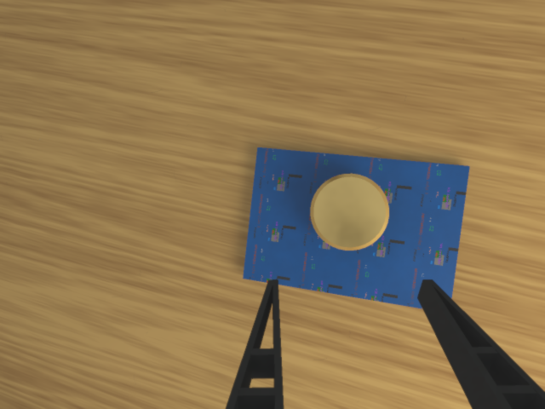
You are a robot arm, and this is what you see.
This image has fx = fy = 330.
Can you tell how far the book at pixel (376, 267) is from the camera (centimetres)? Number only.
39.2
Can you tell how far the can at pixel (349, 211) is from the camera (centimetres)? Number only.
36.3
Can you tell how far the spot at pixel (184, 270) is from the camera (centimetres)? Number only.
45.3
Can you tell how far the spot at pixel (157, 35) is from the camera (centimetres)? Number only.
45.5
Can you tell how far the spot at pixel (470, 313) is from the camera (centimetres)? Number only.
38.5
